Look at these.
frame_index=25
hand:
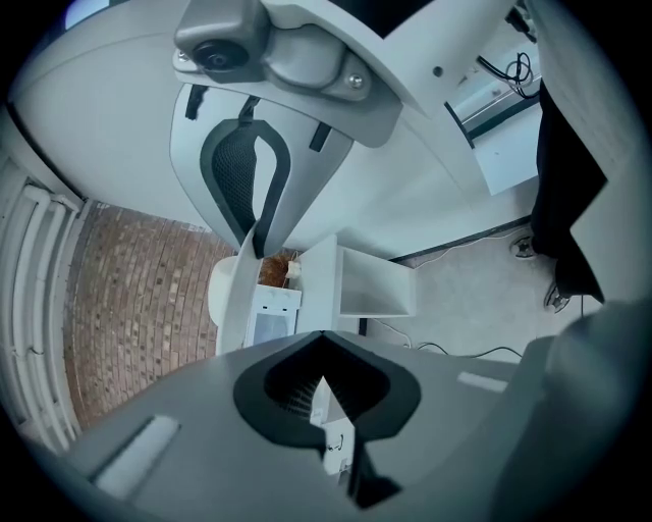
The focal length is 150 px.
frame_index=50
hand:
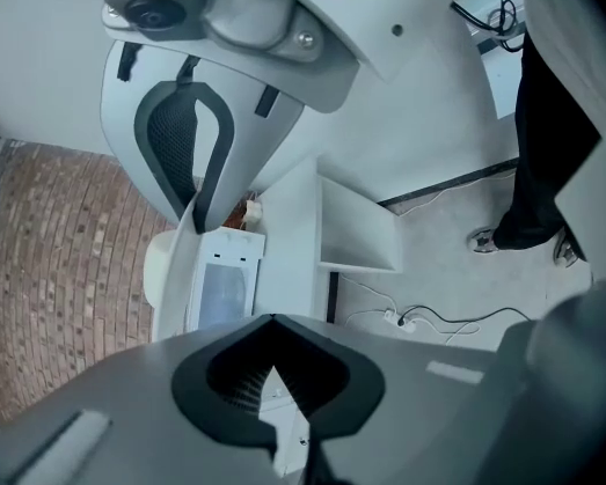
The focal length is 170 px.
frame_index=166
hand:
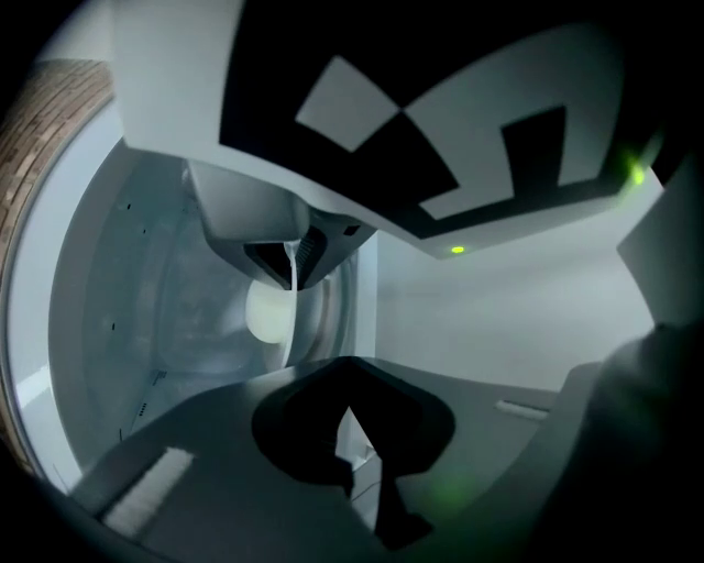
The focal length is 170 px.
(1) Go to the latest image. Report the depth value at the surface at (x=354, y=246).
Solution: 10.6cm
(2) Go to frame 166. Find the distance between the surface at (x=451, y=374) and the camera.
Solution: 10.8cm
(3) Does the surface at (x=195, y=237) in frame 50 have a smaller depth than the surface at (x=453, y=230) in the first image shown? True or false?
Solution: true
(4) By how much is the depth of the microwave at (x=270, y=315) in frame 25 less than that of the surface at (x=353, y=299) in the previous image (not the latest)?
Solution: 40.7cm
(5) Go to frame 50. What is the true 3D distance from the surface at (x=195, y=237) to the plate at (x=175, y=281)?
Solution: 3.6cm
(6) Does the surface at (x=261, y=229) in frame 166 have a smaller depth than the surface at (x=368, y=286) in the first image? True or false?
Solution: true
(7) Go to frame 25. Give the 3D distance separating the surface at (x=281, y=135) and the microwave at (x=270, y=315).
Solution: 76.7cm
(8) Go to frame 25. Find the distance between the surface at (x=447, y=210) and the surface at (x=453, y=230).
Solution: 19.4cm
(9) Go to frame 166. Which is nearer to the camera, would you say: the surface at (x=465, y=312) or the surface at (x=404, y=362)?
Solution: the surface at (x=465, y=312)
